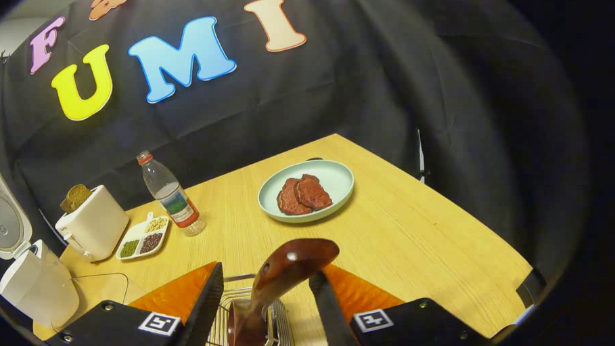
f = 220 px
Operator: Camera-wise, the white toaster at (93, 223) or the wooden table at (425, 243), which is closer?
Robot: The wooden table.
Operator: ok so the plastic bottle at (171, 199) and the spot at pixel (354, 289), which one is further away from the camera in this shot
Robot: The plastic bottle at (171, 199).
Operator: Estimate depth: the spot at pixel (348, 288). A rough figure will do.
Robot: 10 centimeters.
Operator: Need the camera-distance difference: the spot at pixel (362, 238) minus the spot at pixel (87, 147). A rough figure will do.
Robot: -22 centimeters.
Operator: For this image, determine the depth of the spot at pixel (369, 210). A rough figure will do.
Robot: 35 centimeters.
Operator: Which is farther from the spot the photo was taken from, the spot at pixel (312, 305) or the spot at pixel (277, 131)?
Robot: The spot at pixel (277, 131).
